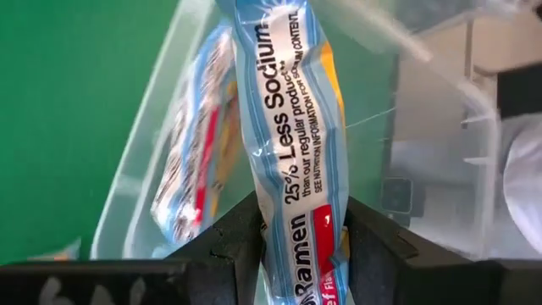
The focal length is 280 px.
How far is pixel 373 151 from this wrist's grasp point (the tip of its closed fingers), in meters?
0.28

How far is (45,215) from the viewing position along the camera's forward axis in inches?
8.03

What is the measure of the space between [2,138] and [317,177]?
24.1 cm

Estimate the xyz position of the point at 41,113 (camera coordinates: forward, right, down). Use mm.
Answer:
(206, -176, -32)

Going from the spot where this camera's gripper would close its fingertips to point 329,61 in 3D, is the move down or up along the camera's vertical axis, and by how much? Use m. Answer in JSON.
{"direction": "up", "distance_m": 0.045}

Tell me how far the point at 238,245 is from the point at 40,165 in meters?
0.22

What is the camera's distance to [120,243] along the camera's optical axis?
0.740ft

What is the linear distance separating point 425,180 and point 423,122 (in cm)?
9.3

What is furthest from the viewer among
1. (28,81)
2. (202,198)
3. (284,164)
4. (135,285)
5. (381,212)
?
(381,212)

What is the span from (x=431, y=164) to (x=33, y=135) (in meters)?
0.43

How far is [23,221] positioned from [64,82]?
0.11 meters

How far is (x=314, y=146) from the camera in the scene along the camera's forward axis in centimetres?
7.1

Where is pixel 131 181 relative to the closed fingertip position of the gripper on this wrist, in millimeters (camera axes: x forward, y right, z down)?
(122, -130, 3)

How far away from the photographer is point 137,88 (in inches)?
9.33

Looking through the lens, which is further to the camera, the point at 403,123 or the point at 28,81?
the point at 403,123

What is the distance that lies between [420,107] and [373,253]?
0.40 metres

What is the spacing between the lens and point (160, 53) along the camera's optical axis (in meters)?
0.25

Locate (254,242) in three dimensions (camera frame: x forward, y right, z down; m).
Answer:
(0.082, -0.006, 0.026)

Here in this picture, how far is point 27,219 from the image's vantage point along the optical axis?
19.9cm

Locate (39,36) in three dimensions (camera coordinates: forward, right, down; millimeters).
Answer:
(208, -179, -91)

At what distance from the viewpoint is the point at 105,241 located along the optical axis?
0.724ft

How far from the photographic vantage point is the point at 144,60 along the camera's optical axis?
24.1cm

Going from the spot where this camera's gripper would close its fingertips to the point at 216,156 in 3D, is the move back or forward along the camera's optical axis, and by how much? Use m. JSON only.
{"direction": "forward", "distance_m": 0.035}

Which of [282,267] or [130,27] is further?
[130,27]

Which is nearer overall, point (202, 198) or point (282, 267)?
point (282, 267)

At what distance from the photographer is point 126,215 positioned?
0.23 m

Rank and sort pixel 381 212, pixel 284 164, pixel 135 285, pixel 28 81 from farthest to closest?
1. pixel 381 212
2. pixel 28 81
3. pixel 284 164
4. pixel 135 285
